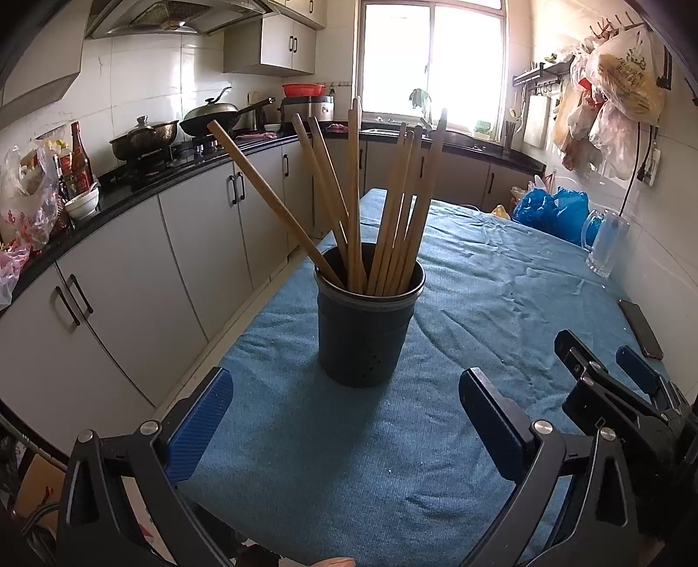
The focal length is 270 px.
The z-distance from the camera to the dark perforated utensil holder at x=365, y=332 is 181 millimeters.
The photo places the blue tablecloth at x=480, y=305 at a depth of 319 millimeters.
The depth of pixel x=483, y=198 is 1355 millimeters.
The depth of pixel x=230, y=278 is 1125 millimeters.
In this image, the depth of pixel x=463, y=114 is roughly 1563 millimeters.
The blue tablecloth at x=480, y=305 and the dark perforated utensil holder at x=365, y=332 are 212 millimeters apart.
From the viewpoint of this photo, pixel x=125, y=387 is 616 millimeters away.
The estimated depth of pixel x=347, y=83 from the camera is 1623 millimeters.
